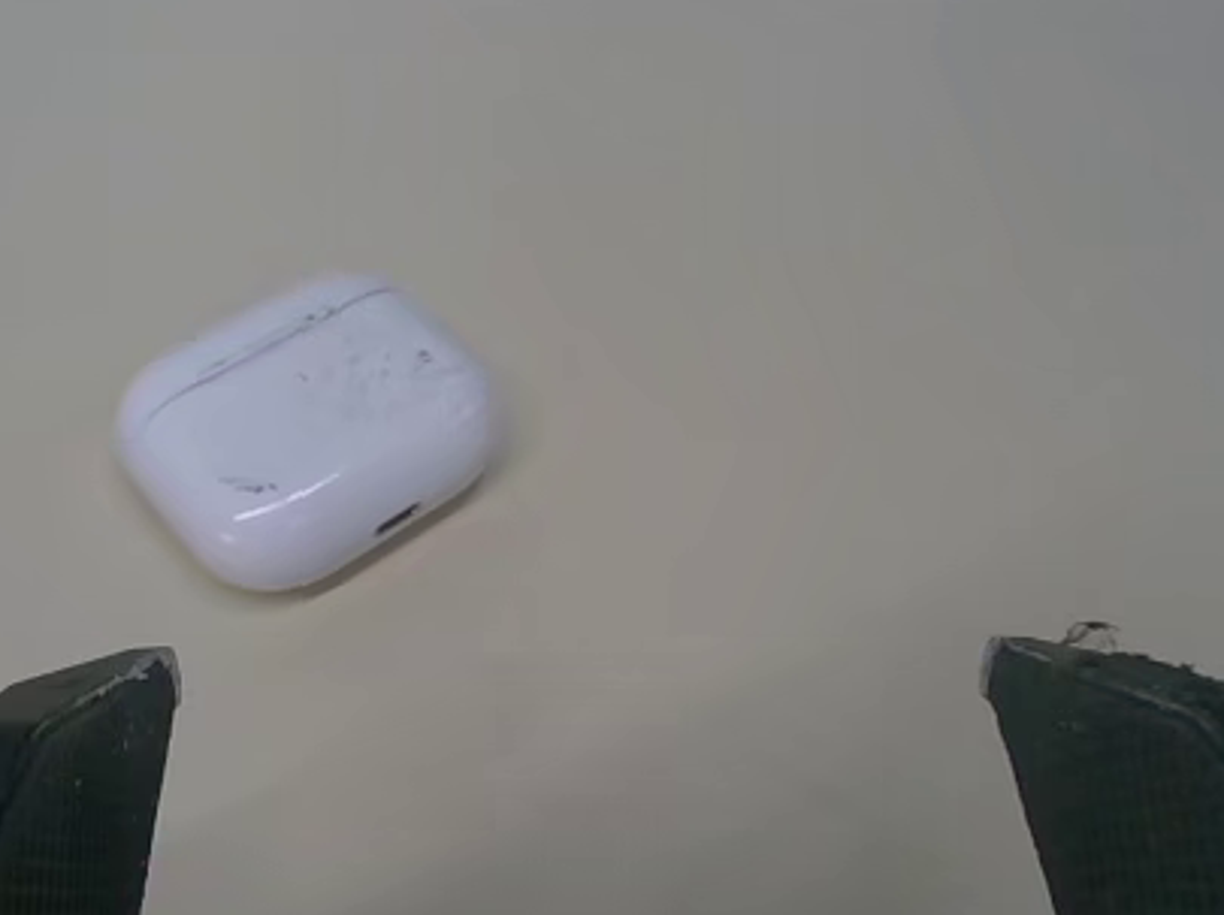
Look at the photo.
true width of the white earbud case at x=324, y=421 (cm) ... 4.9
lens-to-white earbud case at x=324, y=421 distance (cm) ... 16.1
